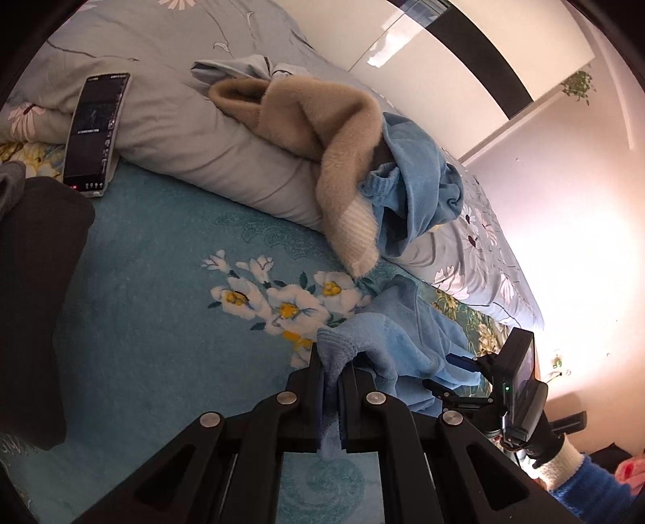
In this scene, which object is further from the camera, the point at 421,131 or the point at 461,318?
the point at 461,318

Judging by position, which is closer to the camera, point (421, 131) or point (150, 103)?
point (150, 103)

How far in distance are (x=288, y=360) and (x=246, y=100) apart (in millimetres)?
374

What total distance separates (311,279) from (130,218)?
0.243 meters

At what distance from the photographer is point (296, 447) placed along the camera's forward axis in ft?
0.204

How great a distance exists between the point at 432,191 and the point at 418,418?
0.893 ft

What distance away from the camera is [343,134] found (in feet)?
0.832

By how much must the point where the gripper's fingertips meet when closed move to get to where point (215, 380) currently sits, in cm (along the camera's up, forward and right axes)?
(-6.1, 7.2, -10.4)

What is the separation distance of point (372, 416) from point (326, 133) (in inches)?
12.45

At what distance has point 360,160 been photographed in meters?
0.256

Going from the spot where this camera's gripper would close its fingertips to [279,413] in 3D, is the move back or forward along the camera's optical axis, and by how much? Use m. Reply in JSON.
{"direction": "back", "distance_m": 0.064}

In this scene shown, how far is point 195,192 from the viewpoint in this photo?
0.904 feet

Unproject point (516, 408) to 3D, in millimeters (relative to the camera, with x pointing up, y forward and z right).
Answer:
(-130, 166, 193)

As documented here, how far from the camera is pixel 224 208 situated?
292 mm

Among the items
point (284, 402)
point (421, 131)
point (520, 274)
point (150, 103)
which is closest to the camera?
point (284, 402)

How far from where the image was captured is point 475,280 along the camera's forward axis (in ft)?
1.601

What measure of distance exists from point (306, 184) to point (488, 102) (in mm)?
1411

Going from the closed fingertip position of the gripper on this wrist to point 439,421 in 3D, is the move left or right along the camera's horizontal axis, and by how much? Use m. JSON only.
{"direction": "right", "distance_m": 0.036}

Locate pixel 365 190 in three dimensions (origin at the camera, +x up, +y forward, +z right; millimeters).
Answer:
(98, 257, 44)

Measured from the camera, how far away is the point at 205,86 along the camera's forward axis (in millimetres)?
262

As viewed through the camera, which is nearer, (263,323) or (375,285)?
(263,323)

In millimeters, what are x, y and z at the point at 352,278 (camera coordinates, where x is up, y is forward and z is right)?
(2, 356, 39)

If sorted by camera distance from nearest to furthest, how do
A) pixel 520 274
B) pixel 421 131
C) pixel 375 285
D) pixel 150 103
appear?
pixel 150 103 → pixel 421 131 → pixel 375 285 → pixel 520 274

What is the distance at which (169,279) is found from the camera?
220 mm

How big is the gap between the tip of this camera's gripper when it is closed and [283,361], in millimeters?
138

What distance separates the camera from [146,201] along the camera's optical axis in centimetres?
23.2

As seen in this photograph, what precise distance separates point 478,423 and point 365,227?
26.2 centimetres
